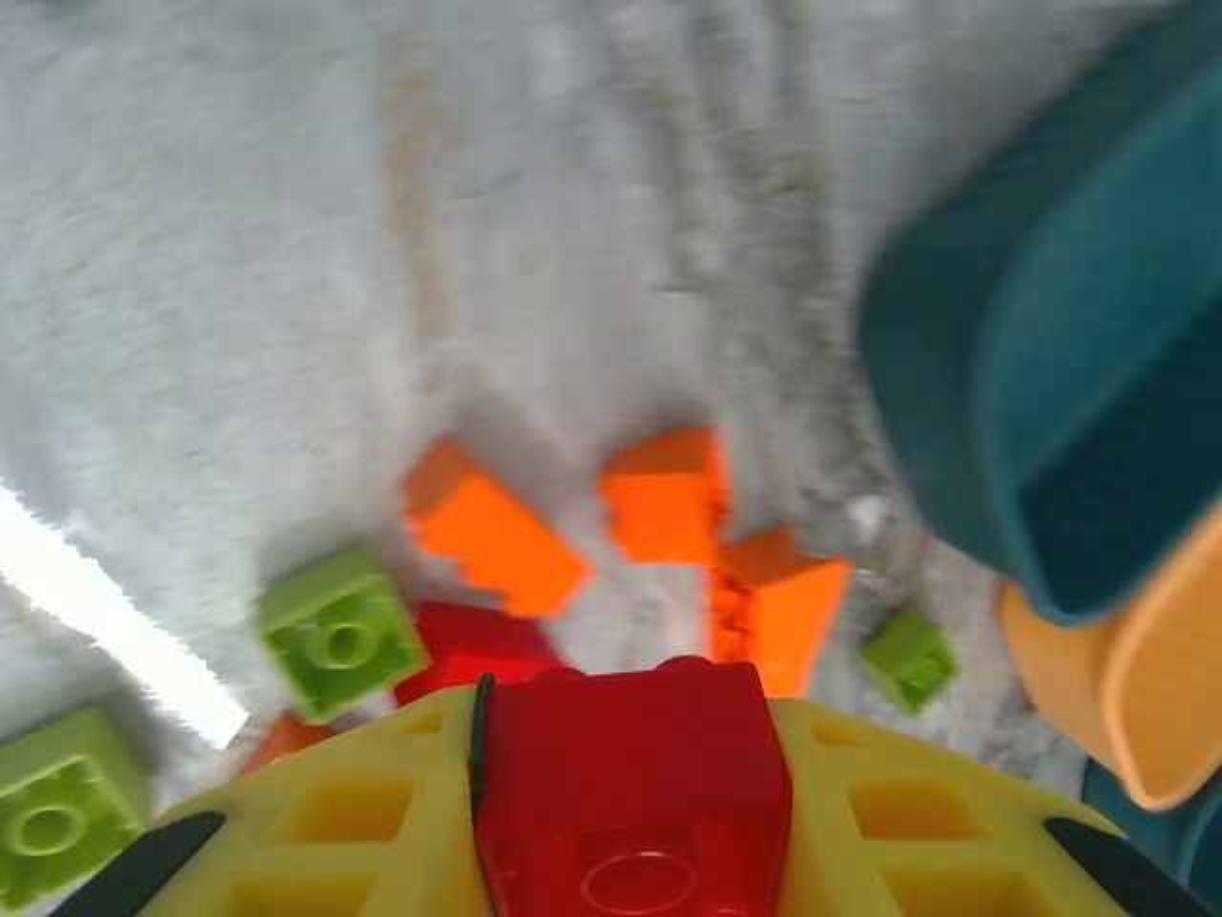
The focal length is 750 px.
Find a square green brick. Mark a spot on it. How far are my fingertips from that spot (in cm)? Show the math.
Where the fingertips would meet: pixel (630, 741), depth ≈ 9.3 cm
Square green brick: pixel (337, 629), depth ≈ 19.2 cm
Forward = object depth - fingertip depth = 19.2 - 9.3 = 9.9 cm
Right of the fingertips ≈ -7.4 cm
Down from the fingertips ≈ 0.9 cm
Distance = √(forward² + right² + down²) = √(9.9² + (-7.4)² + 0.9²) = 12.4 cm
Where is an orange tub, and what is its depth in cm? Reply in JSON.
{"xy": [1142, 698], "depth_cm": 40.0}
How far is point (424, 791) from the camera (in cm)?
6.7
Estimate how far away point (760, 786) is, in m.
0.07
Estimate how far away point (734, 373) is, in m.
0.25
